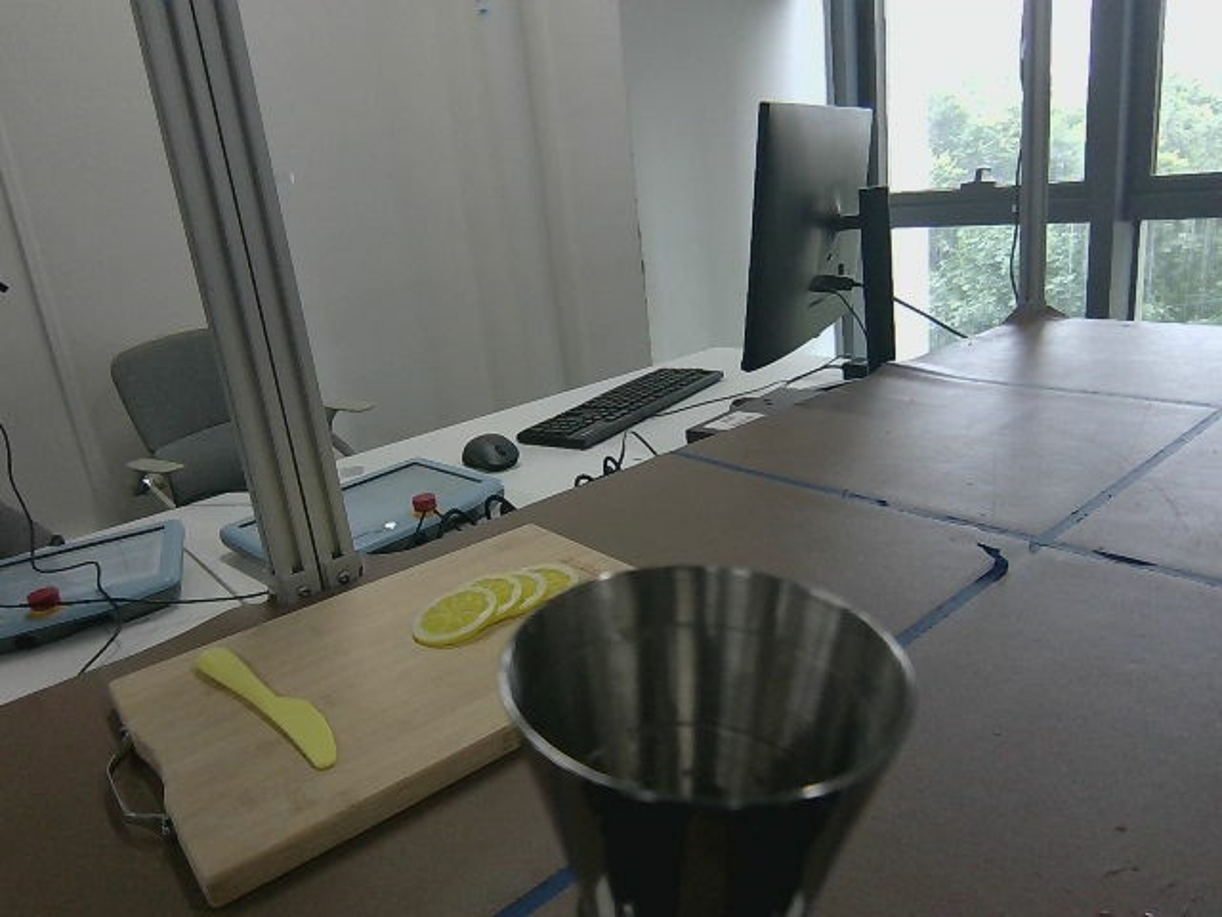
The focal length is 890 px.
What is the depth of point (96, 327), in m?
2.249
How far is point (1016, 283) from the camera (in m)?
1.389
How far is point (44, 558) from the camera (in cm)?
104.8
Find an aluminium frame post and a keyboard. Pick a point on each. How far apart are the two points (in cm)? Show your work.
Aluminium frame post: at (249, 306), depth ≈ 62.3 cm
Keyboard: at (623, 407), depth ≈ 147.8 cm
Offset across the image ≈ 27.4 cm
Depth offset = 147.8 − 62.3 = 85.5 cm
Straight-line distance = √(offset across the image² + depth offset²) = √(27.4² + 85.5²) = 89.8 cm
